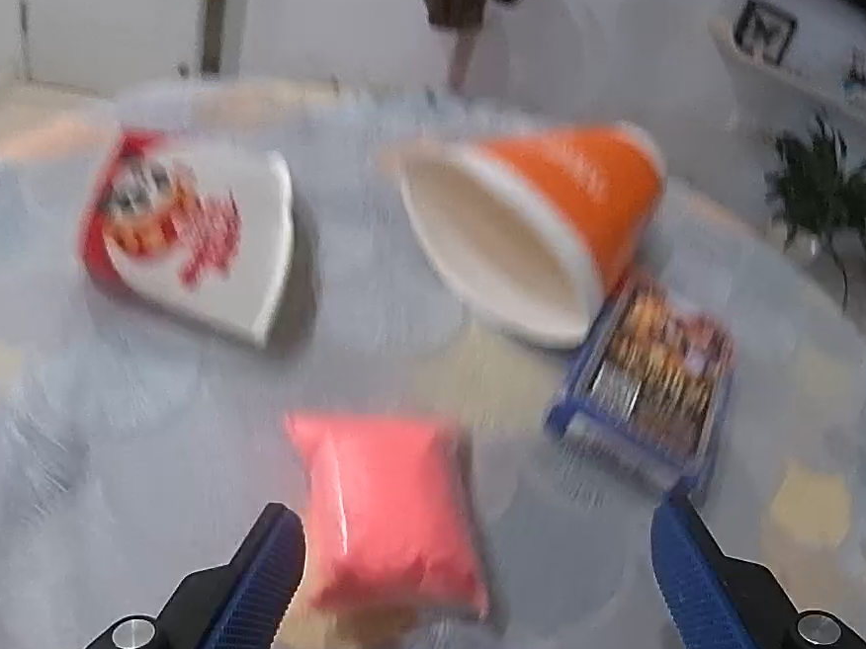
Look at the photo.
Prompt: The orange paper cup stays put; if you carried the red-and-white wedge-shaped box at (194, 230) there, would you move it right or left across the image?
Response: right

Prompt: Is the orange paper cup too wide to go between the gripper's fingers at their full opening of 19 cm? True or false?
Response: false

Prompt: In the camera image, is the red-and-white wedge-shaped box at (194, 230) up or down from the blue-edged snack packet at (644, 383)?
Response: up

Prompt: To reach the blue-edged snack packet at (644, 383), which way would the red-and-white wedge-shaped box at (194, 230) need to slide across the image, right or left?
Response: right

